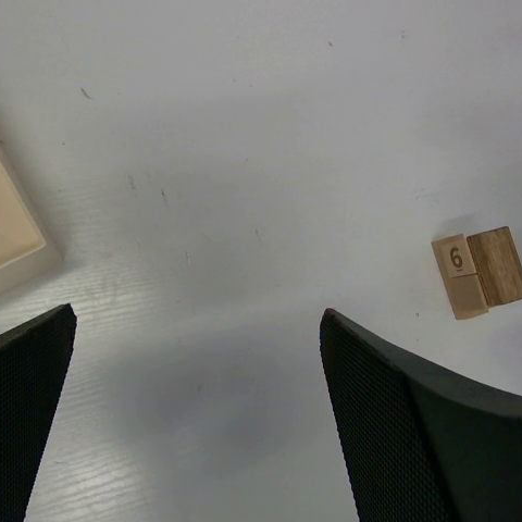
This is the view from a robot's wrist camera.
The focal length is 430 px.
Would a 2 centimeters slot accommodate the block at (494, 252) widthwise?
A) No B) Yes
A
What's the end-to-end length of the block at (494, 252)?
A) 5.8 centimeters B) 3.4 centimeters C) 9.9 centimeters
A
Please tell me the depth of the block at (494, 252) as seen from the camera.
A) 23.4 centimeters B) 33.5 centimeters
B
